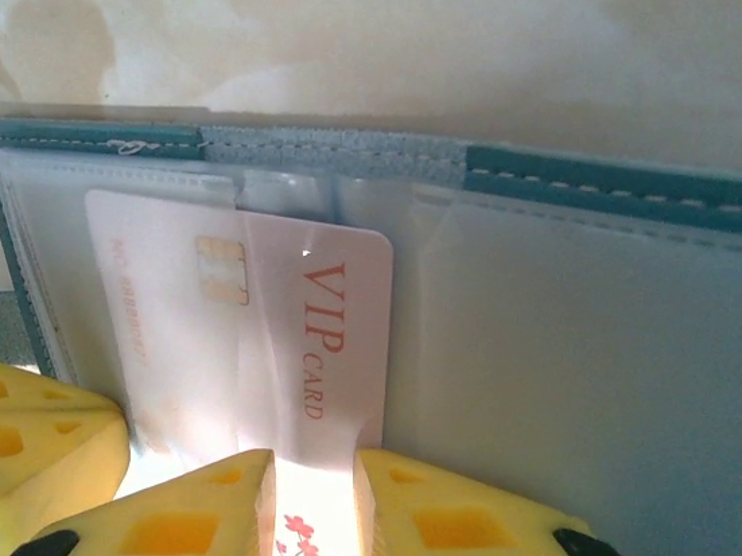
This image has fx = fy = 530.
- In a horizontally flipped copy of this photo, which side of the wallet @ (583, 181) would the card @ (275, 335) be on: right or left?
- Right.
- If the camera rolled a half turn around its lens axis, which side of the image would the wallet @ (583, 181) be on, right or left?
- Left.
